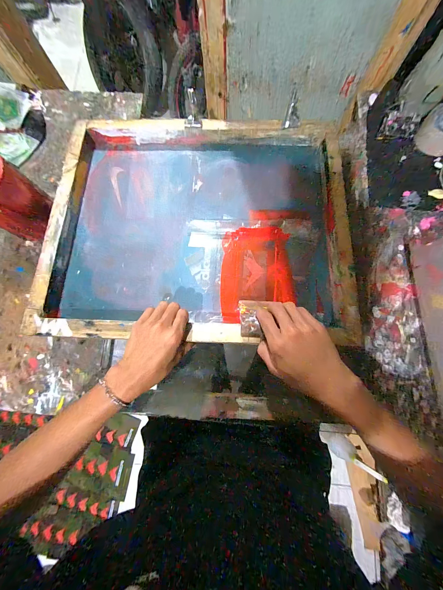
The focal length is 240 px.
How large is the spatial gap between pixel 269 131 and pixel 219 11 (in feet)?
0.701

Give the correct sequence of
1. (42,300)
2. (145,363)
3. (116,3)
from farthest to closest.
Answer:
(116,3)
(42,300)
(145,363)

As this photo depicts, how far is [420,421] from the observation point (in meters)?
0.411

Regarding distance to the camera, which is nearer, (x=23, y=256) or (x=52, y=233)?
(x=52, y=233)

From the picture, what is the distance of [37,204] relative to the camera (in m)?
0.487

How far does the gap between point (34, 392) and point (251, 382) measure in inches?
16.42

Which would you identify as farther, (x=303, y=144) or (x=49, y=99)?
(x=49, y=99)

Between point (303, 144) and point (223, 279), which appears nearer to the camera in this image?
point (223, 279)

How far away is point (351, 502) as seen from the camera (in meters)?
0.949

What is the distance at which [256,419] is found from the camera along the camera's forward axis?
17.12 inches

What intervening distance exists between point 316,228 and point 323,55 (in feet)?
1.230

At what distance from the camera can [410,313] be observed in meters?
0.447

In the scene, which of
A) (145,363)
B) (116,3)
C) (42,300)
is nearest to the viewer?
(145,363)

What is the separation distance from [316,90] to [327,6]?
0.438ft

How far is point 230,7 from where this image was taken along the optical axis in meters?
0.430

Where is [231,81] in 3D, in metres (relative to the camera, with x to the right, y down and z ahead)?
(0.023, -0.495, 0.550)

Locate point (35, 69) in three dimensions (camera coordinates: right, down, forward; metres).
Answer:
(-0.447, -0.544, 0.571)

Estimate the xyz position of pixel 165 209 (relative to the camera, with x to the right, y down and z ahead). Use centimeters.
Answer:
(-11.6, -17.7, 49.1)

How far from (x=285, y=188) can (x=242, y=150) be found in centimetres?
13.9

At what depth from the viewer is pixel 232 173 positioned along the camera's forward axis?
1.679 feet

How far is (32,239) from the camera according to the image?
1.633ft

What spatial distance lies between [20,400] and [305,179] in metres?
0.705

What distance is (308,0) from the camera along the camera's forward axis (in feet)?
1.388
